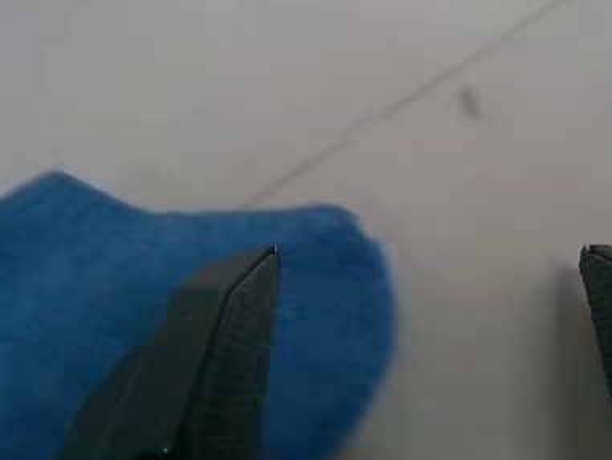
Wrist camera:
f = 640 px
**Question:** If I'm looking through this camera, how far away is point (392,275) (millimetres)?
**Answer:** Somewhere near 109 millimetres.

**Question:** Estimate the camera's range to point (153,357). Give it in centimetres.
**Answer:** 7.1 centimetres or so.

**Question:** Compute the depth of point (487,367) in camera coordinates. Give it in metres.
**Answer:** 0.093 metres.

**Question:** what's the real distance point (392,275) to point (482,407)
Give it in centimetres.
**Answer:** My estimate is 2.8 centimetres.

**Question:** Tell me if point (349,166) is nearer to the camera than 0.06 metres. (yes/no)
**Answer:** No

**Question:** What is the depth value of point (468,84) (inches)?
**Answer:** It's roughly 5.3 inches from the lens.

